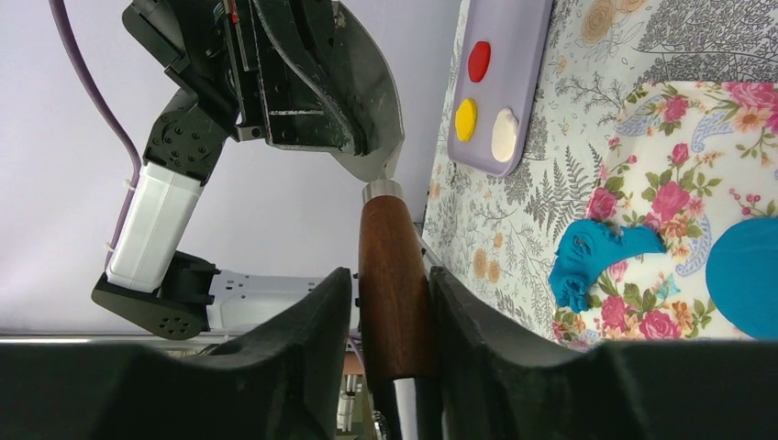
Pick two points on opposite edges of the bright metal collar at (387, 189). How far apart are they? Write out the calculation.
Actual span ~ 1.8 cm
Edge pixels: (362, 191), (402, 188)
Span in the image = sqrt((402 - 362)**2 + (191 - 188)**2) = 40 px
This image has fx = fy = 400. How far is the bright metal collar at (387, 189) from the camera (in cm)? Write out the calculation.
Distance = focal length * actual span / span in the image = 400 * 1.8 / 40 = 18.0 cm
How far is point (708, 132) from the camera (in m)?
0.237
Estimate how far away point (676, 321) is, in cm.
24.8
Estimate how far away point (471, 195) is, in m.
0.571
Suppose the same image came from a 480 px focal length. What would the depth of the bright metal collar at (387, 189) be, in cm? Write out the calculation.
Distance = focal length * actual span / span in the image = 480 * 1.8 / 40 = 21.6 cm
